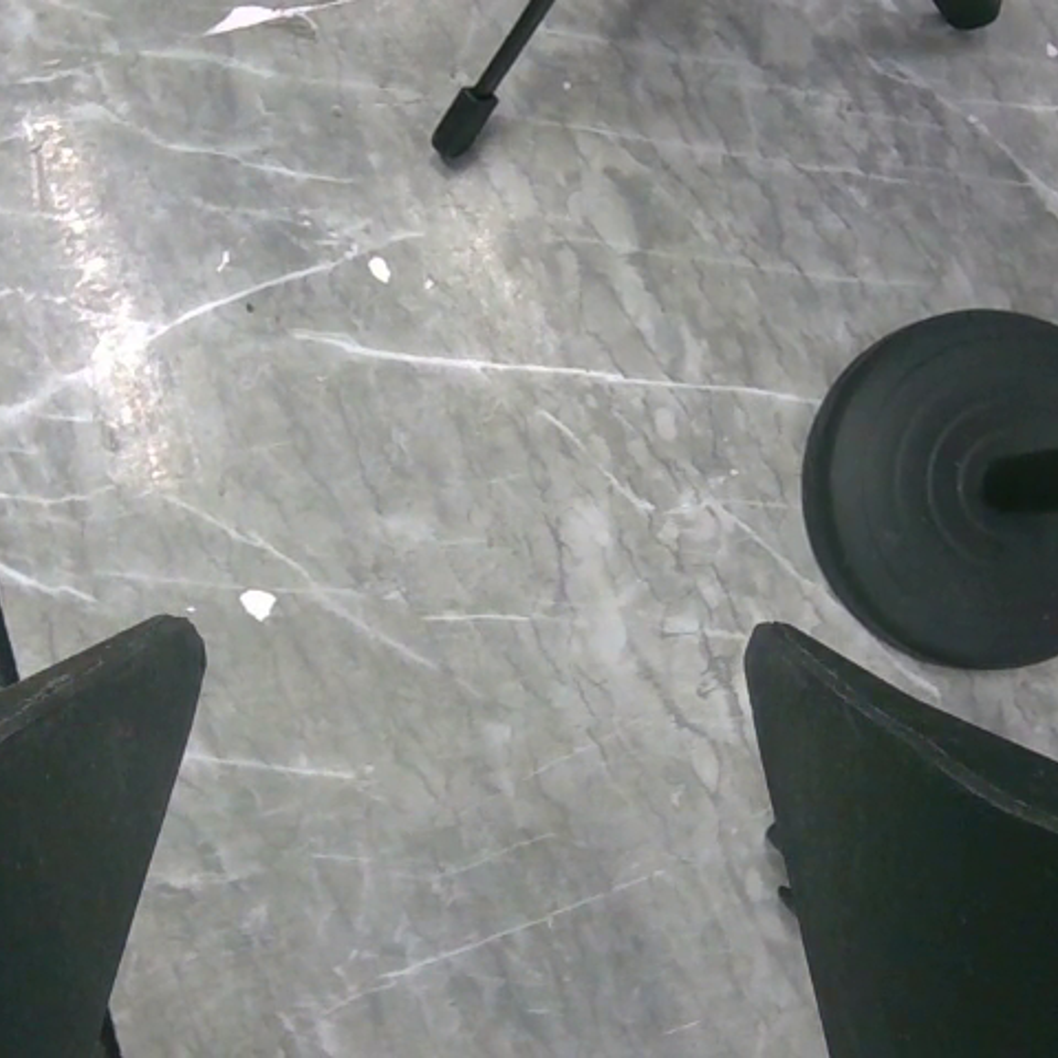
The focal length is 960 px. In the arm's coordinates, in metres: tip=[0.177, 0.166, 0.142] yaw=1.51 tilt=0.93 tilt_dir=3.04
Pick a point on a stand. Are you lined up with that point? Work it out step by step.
Stand: pixel (995, 474)
Going straight down, the gripper lands at: (461, 613)
Error right in the image ≈ 0.155 m
Error up in the image ≈ 0.040 m
Image right, in the arm's axes = (cos(yaw), sin(yaw)) = (cos(1.51), sin(1.51)) = (0.061, 0.998)
Image up, in the arm's axes = (-sin(yaw), cos(yaw)) = (-0.998, 0.061)
Move = error right · image right + error up · image up = 0.155 · (0.061, 0.998) + 0.040 · (-0.998, 0.061) = (-0.030, 0.157) m
New position = tip + move = (0.177, 0.166) + (-0.030, 0.157) = (0.147, 0.323) m
Length of the move = √((-0.030)² + 0.157²) = 0.160 m
Lined up (within 0.02 m)? 0.160 ≥ 0.02, so no
